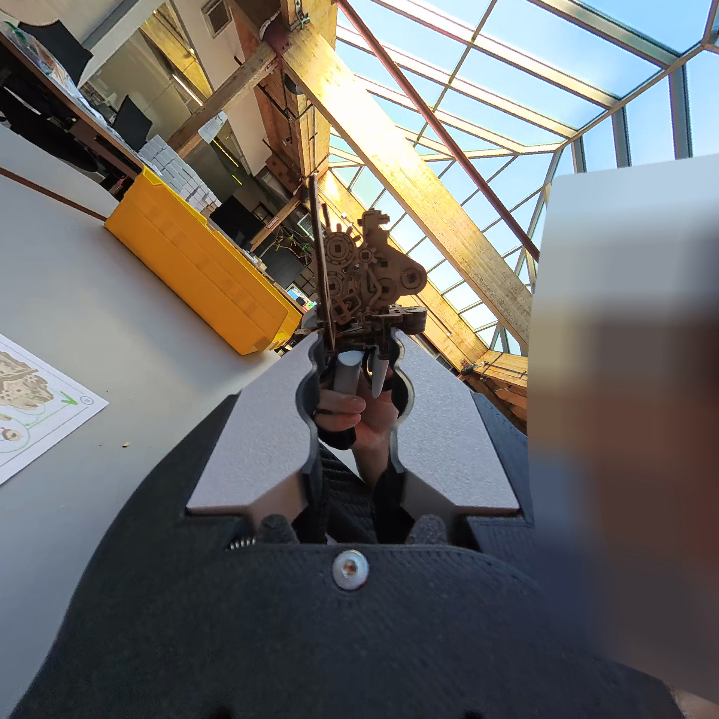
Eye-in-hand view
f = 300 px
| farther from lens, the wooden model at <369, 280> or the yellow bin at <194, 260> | The yellow bin |
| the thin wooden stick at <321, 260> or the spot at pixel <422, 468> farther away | The thin wooden stick at <321, 260> |
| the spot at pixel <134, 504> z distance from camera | 0.064 m |
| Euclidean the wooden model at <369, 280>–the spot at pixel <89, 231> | 0.424 m |
